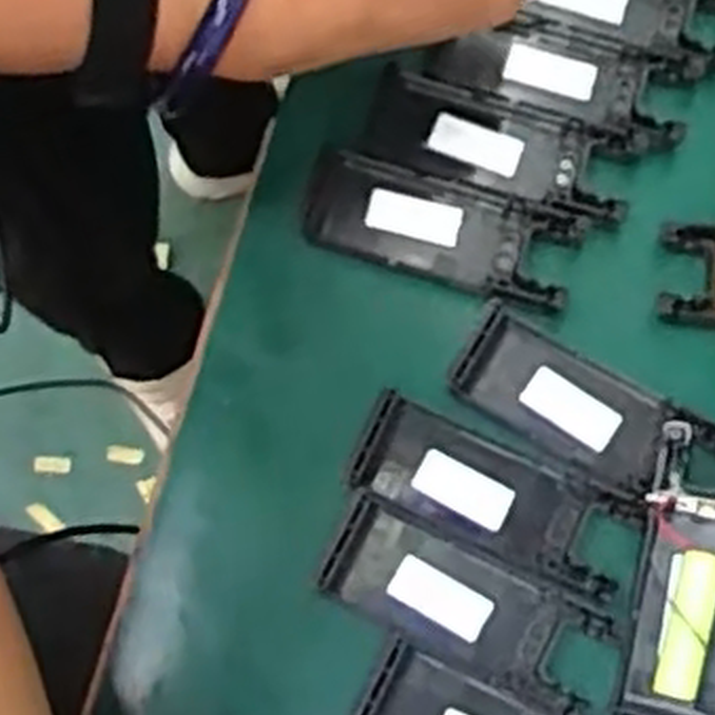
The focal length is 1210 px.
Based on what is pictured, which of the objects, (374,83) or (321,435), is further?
(374,83)

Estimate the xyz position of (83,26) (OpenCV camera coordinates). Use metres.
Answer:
(-0.085, -0.102, 0.383)

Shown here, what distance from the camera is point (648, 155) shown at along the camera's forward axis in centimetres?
48.1

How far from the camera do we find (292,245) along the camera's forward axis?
458 mm

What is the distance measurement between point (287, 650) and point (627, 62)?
0.863ft

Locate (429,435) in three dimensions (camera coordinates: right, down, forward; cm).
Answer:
(2.6, 2.8, 43.5)

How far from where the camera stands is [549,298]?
448 millimetres

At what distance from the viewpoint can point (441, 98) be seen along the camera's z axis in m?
0.48

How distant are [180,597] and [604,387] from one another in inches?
6.76

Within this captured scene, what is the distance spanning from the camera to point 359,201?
1.518 ft

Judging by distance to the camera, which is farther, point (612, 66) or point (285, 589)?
point (612, 66)

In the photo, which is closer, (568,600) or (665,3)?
(568,600)

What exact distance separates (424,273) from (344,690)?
0.16 metres

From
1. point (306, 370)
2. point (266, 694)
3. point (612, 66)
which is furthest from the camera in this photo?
point (612, 66)

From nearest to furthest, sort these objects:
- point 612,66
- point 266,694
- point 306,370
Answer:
point 266,694 < point 306,370 < point 612,66

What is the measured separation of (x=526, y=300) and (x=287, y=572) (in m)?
0.13

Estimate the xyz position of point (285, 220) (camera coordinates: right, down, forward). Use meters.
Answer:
(-0.027, -0.051, 0.461)

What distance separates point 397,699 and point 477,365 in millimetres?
124

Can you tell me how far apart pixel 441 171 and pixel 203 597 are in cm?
18.6

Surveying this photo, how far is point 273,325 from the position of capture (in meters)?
0.45

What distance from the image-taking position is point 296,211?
46.1 cm

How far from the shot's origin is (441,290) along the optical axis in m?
0.45

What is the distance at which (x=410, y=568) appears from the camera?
42.1 cm
